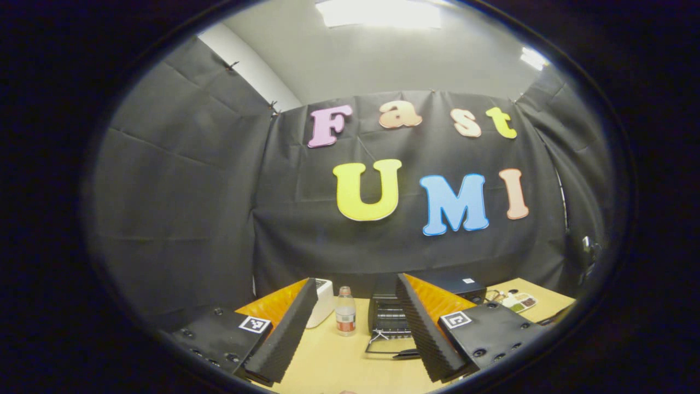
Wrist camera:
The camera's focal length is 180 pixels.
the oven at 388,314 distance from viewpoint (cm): 42.4
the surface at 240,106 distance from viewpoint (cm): 88.2
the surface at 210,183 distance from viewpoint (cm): 68.1
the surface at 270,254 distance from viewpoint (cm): 90.8
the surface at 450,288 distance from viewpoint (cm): 41.3
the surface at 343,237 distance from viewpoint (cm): 85.2
